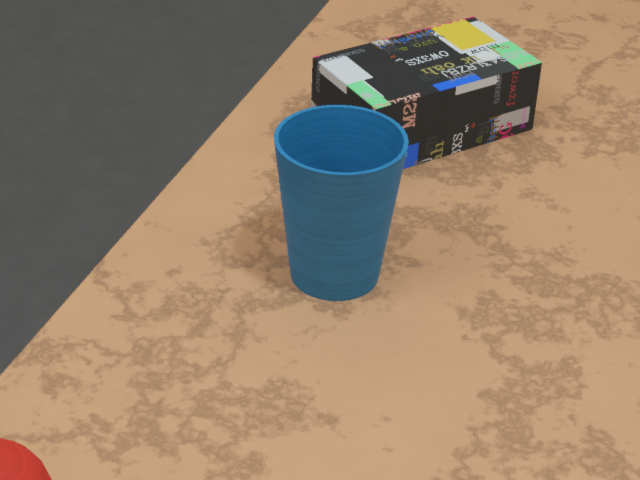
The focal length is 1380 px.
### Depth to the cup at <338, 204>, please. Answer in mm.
About 890 mm.

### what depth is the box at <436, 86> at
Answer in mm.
The camera is 1070 mm from the box at <436, 86>.

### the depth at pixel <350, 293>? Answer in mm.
946 mm, roughly.

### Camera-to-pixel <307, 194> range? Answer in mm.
Approximately 892 mm.

